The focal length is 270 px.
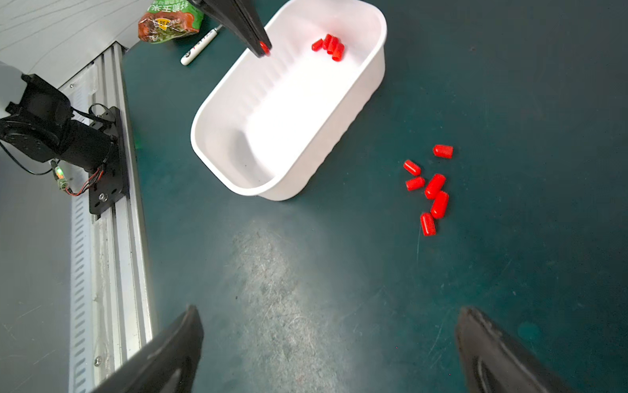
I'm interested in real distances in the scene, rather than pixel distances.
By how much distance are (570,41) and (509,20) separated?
2.69 inches

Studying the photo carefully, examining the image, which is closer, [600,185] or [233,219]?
[600,185]

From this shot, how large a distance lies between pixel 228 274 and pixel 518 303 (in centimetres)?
29.3

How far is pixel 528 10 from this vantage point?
29.7cm

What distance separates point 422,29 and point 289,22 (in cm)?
18.2

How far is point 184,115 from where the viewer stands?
46.0 centimetres

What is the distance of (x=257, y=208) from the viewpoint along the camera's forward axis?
34.7 centimetres

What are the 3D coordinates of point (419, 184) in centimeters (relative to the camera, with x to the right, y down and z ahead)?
(11.2, -1.2, 27.8)

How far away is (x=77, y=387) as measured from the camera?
14.05 inches

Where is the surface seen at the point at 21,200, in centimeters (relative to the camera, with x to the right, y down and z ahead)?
(-57.5, 0.6, 54.8)

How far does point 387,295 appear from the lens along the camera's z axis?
0.858 feet

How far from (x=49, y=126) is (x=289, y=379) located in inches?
17.25

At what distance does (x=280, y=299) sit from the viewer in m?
0.30

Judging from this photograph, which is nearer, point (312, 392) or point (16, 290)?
point (312, 392)

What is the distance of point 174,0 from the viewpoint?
51.1cm

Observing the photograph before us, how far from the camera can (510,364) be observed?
2.71 inches

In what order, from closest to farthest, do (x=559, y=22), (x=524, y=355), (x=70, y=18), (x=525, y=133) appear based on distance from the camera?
1. (x=524, y=355)
2. (x=525, y=133)
3. (x=559, y=22)
4. (x=70, y=18)

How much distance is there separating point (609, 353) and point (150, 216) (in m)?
0.52

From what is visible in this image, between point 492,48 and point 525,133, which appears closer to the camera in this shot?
point 525,133

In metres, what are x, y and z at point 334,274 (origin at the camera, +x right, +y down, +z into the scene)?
(0.023, 0.075, 0.285)

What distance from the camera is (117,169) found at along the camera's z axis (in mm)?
455

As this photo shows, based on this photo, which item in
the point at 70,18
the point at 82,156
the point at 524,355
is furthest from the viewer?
the point at 70,18

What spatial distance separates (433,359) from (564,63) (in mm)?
310
